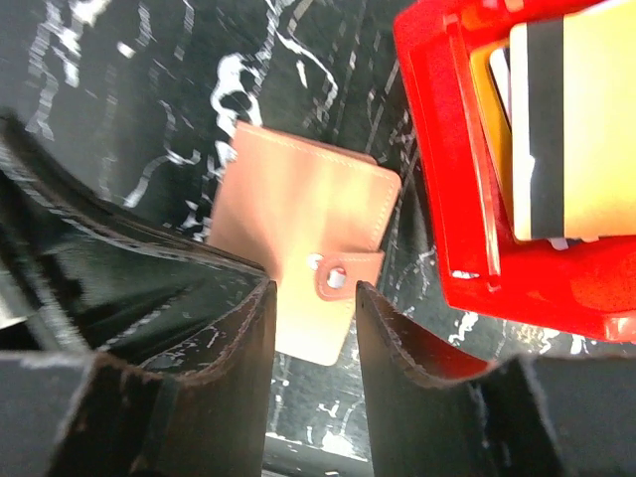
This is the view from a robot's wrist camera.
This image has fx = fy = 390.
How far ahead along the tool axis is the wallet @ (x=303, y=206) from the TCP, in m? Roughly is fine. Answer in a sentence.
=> The along-axis distance from the fingertips to the wallet @ (x=303, y=206) works out to 0.05 m.
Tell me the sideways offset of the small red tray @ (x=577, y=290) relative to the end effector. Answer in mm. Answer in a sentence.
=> With respect to the gripper tips, the lateral displacement of the small red tray @ (x=577, y=290) is 91 mm right.
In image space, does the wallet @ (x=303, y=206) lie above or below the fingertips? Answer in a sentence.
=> In the picture, the wallet @ (x=303, y=206) is above the fingertips.
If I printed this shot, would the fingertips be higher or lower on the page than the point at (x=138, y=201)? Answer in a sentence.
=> The fingertips are lower in the shot.
